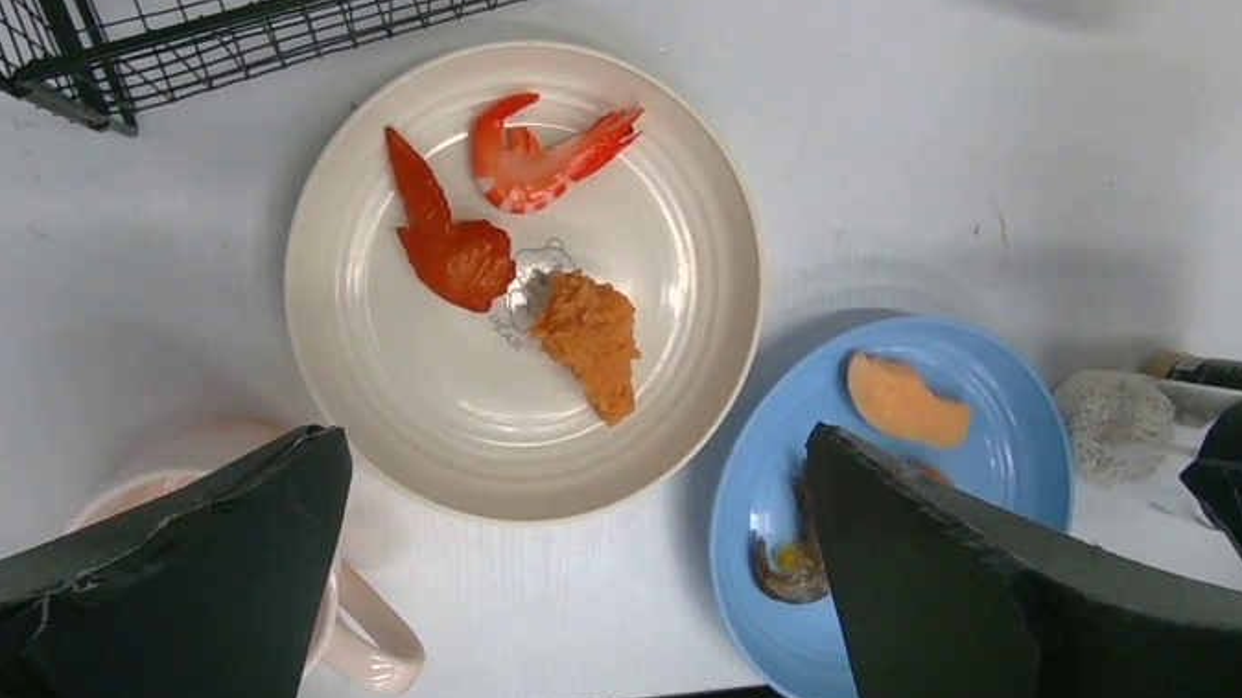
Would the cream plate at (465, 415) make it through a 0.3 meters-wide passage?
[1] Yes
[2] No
[1] Yes
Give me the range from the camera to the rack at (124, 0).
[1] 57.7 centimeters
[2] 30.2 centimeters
[2] 30.2 centimeters
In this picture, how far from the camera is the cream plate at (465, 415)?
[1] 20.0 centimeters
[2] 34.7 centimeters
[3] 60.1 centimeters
[2] 34.7 centimeters
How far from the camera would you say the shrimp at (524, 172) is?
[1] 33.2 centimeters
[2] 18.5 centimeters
[1] 33.2 centimeters
